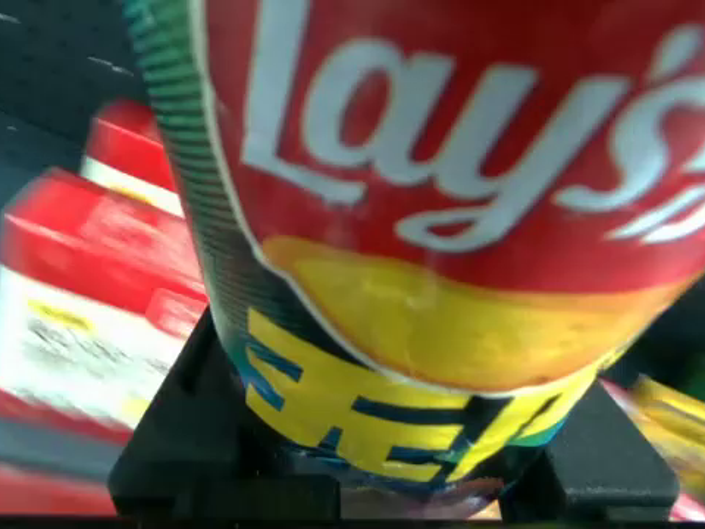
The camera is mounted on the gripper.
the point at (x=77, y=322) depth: 236 millimetres
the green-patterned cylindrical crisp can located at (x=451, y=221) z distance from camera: 45 millimetres
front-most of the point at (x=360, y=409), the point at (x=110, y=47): The point at (x=360, y=409)
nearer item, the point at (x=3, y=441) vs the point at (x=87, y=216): The point at (x=87, y=216)
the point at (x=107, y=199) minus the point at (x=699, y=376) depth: -422 millimetres
